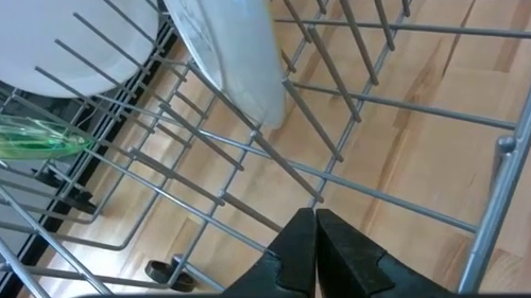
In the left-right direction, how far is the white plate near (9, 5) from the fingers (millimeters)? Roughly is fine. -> left by 285
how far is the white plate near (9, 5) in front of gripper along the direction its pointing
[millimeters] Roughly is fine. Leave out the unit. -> 274
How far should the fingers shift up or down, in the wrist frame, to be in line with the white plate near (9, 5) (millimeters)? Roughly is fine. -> up by 86
